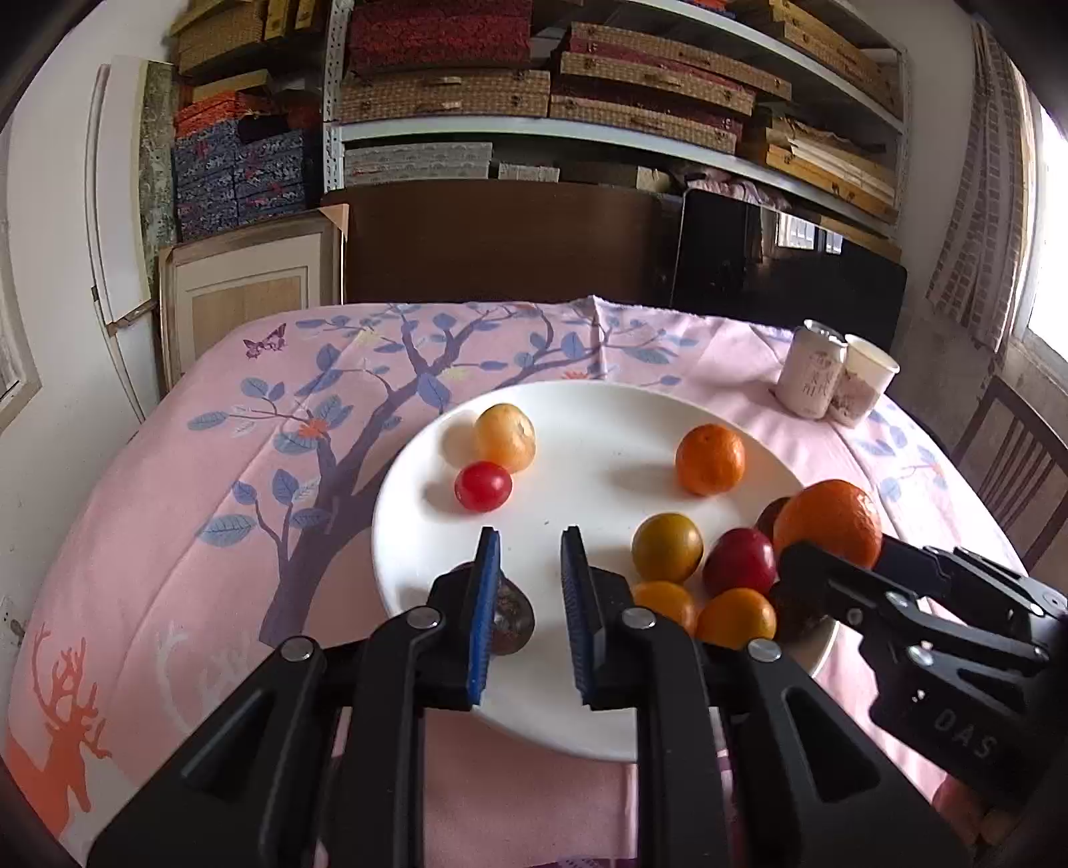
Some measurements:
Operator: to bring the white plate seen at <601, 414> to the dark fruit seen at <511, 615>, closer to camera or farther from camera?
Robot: Closer.
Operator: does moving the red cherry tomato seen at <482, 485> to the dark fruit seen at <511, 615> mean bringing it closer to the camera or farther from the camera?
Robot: Closer.
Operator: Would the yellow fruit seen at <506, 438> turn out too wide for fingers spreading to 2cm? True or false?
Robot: True.
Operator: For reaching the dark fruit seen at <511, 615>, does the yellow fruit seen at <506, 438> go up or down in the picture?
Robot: Down.
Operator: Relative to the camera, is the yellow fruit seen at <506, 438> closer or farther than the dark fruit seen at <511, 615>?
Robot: Farther.
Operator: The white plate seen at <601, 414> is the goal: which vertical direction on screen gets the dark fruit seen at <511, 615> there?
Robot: Up.
